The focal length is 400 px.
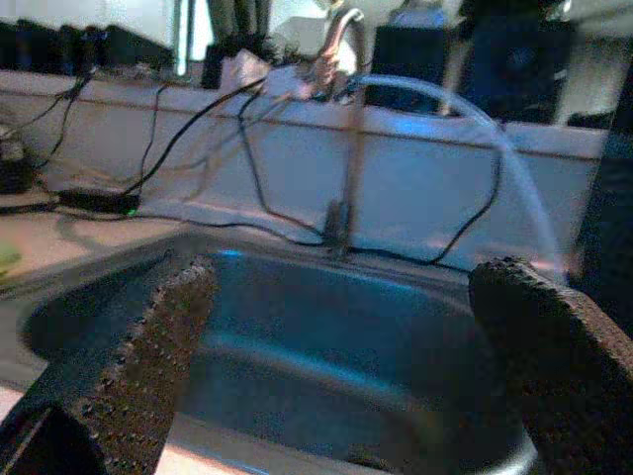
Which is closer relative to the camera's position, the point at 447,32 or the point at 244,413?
the point at 244,413

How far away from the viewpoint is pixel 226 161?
0.683m

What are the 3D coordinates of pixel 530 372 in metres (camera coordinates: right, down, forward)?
(0.044, 0.028, 0.079)

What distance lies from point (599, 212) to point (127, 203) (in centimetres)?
70.9

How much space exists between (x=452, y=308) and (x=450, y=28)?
473 millimetres

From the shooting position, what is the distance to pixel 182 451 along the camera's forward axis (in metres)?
0.222

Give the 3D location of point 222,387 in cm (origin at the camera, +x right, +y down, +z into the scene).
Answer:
(-12.5, 21.5, 55.1)

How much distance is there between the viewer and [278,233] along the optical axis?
0.673 m

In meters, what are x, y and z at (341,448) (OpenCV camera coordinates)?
(0.036, 0.259, 0.475)

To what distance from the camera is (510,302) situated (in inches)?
3.38

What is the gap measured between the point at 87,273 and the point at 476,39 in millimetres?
628

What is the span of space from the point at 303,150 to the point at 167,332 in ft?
1.902

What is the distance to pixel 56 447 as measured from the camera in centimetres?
5.2

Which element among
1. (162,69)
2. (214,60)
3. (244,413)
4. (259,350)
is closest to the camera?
(244,413)

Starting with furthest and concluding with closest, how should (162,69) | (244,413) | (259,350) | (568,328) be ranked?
(162,69) > (259,350) > (244,413) > (568,328)

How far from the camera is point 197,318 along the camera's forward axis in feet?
0.296

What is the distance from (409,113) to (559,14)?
0.982 feet

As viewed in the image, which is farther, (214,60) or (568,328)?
(214,60)

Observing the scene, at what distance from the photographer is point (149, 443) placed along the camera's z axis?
0.067 metres

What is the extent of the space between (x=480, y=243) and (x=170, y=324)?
59.1cm

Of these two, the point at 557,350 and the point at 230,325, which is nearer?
the point at 557,350

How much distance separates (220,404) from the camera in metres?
0.522

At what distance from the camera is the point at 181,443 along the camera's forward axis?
227 mm
